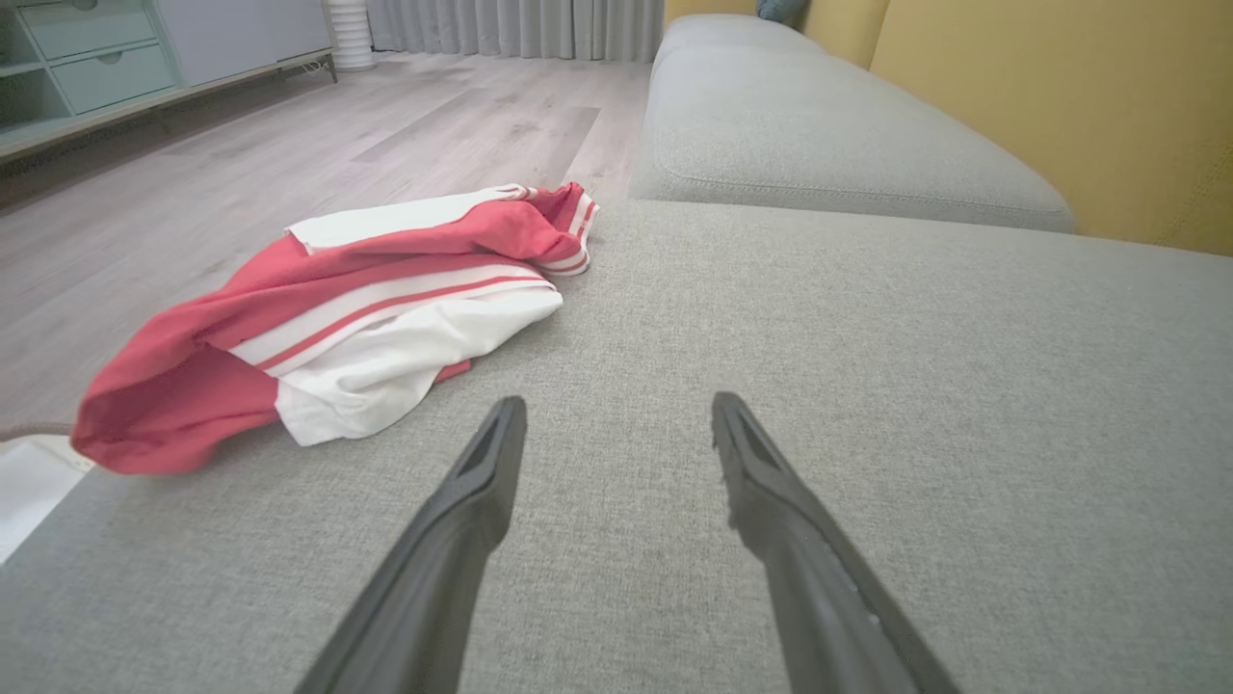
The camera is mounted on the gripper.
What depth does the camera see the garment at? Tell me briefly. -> Roughly 20.3 centimeters.
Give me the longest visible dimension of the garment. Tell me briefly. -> I'd put the garment at 24.5 centimeters.
